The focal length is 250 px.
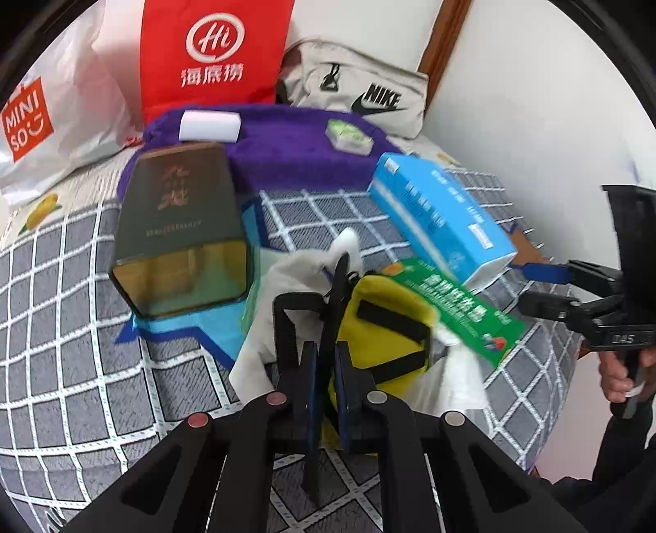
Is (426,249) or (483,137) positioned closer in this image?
(426,249)

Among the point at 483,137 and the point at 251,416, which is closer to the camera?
the point at 251,416

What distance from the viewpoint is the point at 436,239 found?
0.664 ft

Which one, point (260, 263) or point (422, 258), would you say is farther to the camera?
point (422, 258)

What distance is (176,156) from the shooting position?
0.144 meters

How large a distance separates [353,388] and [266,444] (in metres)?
0.039

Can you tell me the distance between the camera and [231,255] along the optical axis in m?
0.125

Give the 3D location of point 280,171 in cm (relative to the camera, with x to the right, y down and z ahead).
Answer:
(-4.2, -10.8, 22.1)

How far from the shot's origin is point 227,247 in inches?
4.66

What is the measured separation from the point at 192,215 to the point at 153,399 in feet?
0.339

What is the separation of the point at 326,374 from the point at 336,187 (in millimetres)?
208

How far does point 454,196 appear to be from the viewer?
0.689 ft

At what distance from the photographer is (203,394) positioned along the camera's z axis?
0.397 ft

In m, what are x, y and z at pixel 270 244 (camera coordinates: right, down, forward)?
(-0.043, -0.032, 0.197)

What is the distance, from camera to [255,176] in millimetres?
213

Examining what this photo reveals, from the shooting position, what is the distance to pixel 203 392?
122mm

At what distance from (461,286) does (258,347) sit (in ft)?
0.533

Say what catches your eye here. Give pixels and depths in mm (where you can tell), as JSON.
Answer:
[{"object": "purple towel", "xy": [295, 151]}, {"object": "small green tissue pack", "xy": [348, 137], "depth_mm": 304}, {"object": "white sponge", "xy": [209, 125], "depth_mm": 246}, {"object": "yellow pouch", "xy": [386, 323], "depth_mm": 142}, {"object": "dark tin box", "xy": [180, 229], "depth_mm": 109}]
